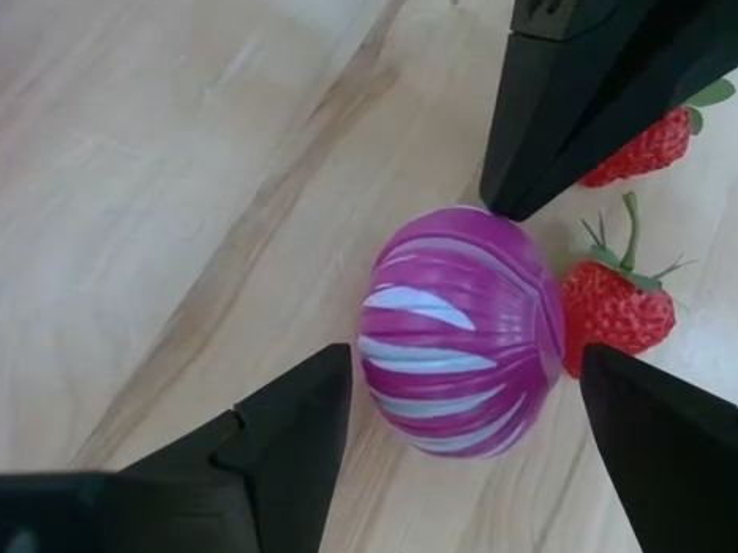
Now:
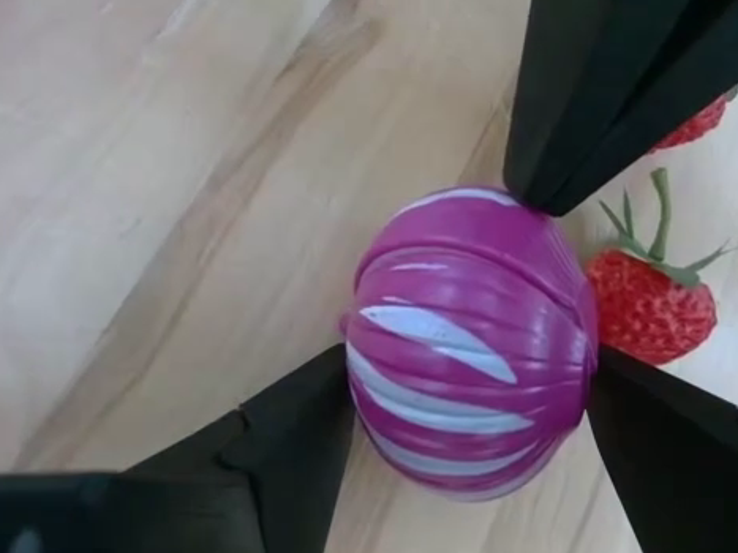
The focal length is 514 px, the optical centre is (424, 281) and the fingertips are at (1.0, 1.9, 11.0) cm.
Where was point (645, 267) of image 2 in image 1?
[613, 275]
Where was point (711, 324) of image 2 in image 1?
[670, 324]
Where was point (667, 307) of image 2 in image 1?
[630, 308]
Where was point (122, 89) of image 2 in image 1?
[190, 123]
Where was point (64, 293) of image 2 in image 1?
[140, 285]
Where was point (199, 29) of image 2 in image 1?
[251, 75]
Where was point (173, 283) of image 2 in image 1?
[226, 279]
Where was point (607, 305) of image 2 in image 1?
[582, 306]
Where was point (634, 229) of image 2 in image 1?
[607, 244]
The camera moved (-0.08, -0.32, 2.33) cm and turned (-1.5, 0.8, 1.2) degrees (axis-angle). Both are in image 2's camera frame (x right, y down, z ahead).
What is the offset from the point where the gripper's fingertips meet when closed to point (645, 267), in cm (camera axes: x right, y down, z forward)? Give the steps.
Match in image 1: (613, 275)
Lens distortion: small
With the camera's turn undone = (613, 275) rotated by (1.5, -0.8, -1.2) degrees = (605, 258)
Disparity in x = 605 - 645 = -40 px
Pixels from centre = 605 - 424 = 181 px
Depth = (focal length * move right - pixels from centre * move ahead) / disparity = (514 * (-0.08) - 181 * 2.33) / (-40) = (-41.12 - 421.73) / (-40) = -462.85 / (-40) = 11.6 cm
Right of the camera = (x - centre x) * depth / focal length = (645 - 424) * 11.6 / 514 = 5.0 cm
Down from the camera = (y - centre y) * depth / focal length = (267 - 281) * 11.6 / 514 = -0.3 cm
Offset = (right, down, depth) - fingertips = (5.0, -0.3, 11.6) - (1.0, 1.9, 11.0) = (4.0, -2.2, 0.6) cm
If I closed now, would that point be between the fingertips? no
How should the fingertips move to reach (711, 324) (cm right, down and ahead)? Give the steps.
Match in image 1: (670, 324)
Lens distortion: small
With the camera's turn undone = (670, 324) rotated by (1.5, -0.8, -1.2) degrees = (662, 305)
Disparity in x = 662 - 711 = -49 px
Pixels from centre = 662 - 424 = 238 px
Depth = (focal length * move right - pixels from centre * move ahead) / disparity = (514 * (-0.08) - 238 * 2.33) / (-49) = (-41.12 - 554.54) / (-49) = -595.66 / (-49) = 12.2 cm
Right of the camera = (x - centre x) * depth / focal length = (711 - 424) * 12.2 / 514 = 6.8 cm
Down from the camera = (y - centre y) * depth / focal length = (324 - 281) * 12.2 / 514 = 1.0 cm
Offset = (right, down, depth) - fingertips = (6.8, 1.0, 12.2) - (1.0, 1.9, 11.0) = (5.8, -0.9, 1.2) cm
If I closed now, would that point be between the fingertips? no
